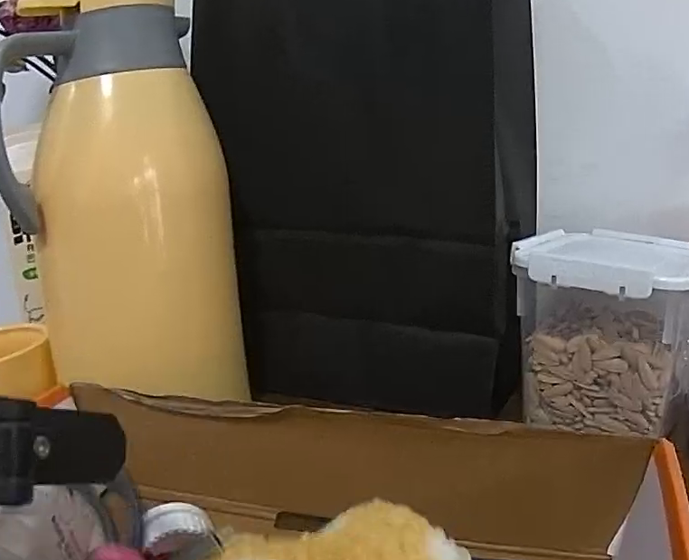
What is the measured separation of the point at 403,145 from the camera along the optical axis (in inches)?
17.39

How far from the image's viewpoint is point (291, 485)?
1.108 feet

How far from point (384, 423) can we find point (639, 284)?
0.547 ft

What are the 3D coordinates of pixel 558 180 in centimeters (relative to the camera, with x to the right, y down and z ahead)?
(16.5, -8.3, 50.9)

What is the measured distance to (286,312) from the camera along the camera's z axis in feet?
1.69

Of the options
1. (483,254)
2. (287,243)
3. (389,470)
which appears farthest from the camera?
(287,243)

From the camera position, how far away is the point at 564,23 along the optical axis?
477 mm

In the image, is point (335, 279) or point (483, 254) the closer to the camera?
point (483, 254)

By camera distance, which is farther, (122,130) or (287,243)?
(287,243)

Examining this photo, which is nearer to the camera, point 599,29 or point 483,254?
point 483,254

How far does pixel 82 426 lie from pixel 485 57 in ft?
1.08

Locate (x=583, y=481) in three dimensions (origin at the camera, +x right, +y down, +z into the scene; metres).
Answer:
(0.109, 0.090, 0.283)

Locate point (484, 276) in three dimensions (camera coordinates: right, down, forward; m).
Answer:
(0.090, -0.003, 0.430)

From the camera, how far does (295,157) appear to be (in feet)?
1.61

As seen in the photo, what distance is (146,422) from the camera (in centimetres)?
35.9

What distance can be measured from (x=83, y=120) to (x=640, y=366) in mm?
369

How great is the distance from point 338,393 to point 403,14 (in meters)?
0.28

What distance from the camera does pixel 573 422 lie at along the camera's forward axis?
407 mm

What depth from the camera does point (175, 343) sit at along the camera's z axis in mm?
420

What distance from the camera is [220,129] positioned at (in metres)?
0.52

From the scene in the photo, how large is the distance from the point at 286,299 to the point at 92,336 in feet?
0.52

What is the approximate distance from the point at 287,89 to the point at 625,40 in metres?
0.25

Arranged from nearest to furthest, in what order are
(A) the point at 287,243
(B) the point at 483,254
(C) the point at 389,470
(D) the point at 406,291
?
(C) the point at 389,470
(B) the point at 483,254
(D) the point at 406,291
(A) the point at 287,243
